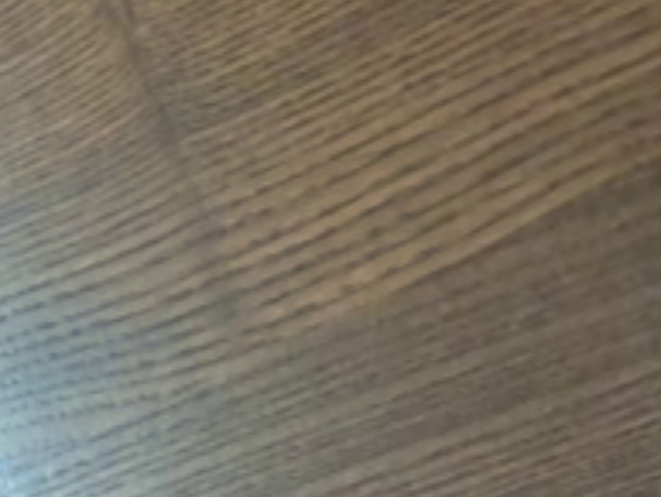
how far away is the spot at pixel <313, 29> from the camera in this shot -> 8.5 in
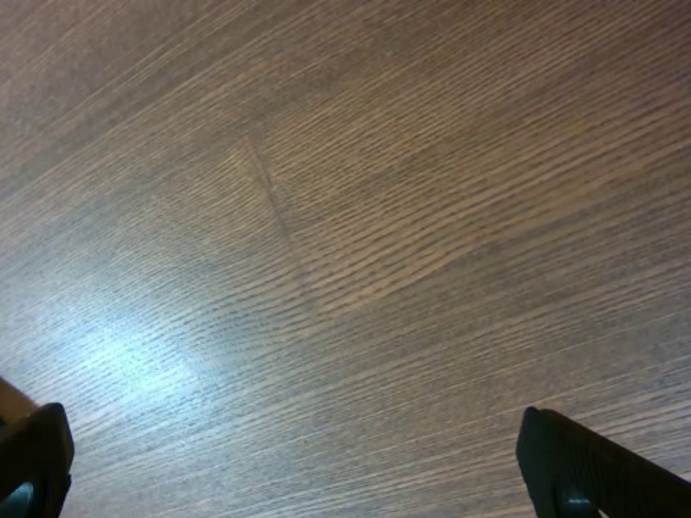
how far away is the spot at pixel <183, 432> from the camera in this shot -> 9.2 in
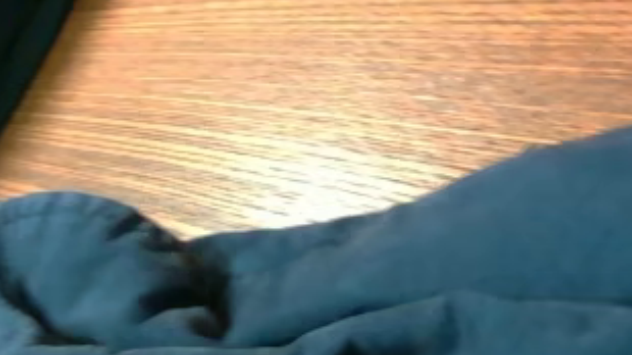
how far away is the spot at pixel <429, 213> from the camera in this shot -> 4.5 in
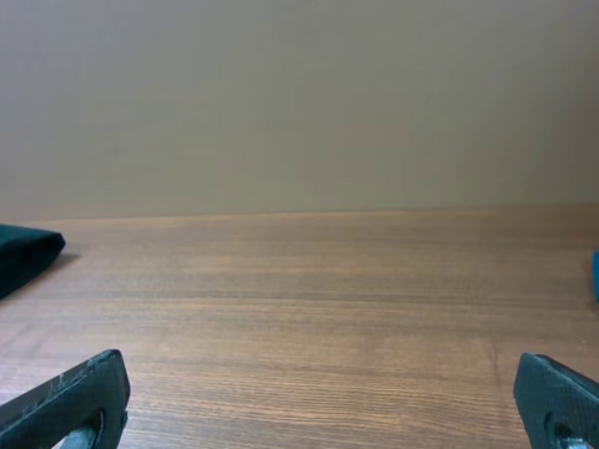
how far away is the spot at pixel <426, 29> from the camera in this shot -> 19.3 in
